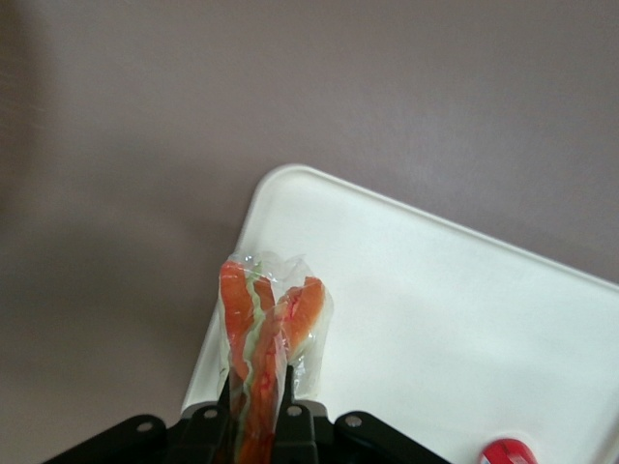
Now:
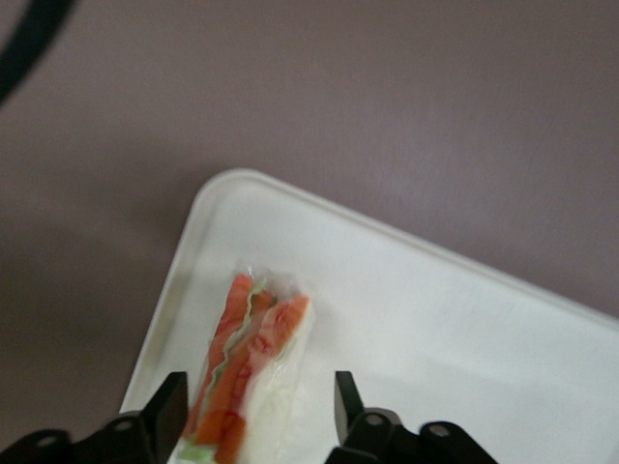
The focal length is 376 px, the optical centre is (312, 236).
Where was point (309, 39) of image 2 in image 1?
[347, 53]
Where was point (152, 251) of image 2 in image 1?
[221, 235]
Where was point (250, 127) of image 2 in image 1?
[299, 129]
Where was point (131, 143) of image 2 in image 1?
[202, 146]
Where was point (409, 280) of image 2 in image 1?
[435, 253]
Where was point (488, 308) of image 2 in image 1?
[503, 275]
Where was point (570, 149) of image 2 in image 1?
[572, 137]
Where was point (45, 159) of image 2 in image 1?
[134, 161]
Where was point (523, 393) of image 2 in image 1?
[534, 346]
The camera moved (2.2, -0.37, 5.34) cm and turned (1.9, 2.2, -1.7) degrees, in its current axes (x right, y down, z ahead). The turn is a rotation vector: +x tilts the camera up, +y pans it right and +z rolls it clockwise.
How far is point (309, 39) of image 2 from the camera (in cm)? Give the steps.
Same point in image 1: (347, 53)
Lens distortion: small
Corrected for the turn = (347, 53) rotated by (-1.9, -2.2, 1.7) degrees = (337, 70)
Shift in y = 70 - 39 = 31 px
Pixels from centre = 70 - 236 = -166 px
Depth = (focal length * move down - pixels from centre * move ahead) / shift = (376 * (-0.37) - (-166) * 5.34) / 31 = (-139.12 - (-886.44)) / 31 = 747.32 / 31 = 24.1 cm
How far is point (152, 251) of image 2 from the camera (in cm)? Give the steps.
Same point in image 1: (221, 235)
Lens distortion: small
Corrected for the turn = (221, 235) rotated by (-1.9, -2.2, 1.7) degrees = (205, 245)
Shift in x = 205 - 152 = 53 px
Pixels from centre = 205 - 312 = -107 px
Depth = (focal length * move right - pixels from centre * move ahead) / shift = (376 * 2.2 - (-107) * 5.34) / 53 = (827.2 - (-571.38)) / 53 = 1398.58 / 53 = 26.4 cm
